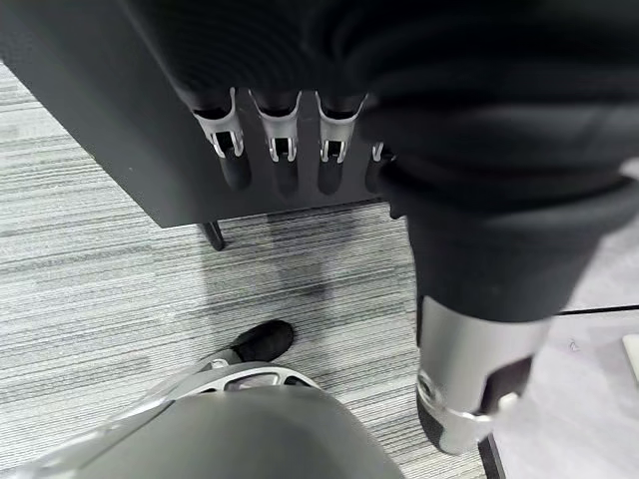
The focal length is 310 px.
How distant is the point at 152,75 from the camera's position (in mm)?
180

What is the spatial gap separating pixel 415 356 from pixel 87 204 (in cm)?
74.4

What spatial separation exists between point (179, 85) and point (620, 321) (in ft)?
1.661

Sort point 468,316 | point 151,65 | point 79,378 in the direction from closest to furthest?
point 468,316, point 151,65, point 79,378

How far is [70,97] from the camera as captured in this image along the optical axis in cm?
18.3

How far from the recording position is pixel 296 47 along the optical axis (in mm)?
60

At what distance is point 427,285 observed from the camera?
74mm

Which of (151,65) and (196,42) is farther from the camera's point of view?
(151,65)

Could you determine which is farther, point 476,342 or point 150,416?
point 150,416

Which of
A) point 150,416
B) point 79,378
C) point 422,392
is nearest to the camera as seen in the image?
point 422,392

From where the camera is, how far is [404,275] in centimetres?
68.9

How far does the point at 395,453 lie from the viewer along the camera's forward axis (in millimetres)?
612

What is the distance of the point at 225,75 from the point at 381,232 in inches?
25.42

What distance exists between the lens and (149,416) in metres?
0.127

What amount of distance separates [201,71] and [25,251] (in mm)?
760

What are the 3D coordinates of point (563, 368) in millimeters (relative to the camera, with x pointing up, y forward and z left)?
(-164, 458, -350)

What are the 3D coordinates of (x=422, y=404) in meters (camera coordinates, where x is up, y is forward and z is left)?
(-0.044, 0.093, -0.029)

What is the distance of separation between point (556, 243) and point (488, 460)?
2.535ft

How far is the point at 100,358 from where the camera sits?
0.578m

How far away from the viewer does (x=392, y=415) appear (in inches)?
24.63

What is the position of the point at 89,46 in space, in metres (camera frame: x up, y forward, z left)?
(0.107, 0.157, 0.120)

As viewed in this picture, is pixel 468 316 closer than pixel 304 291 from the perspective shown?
Yes

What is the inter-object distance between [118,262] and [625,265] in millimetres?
799
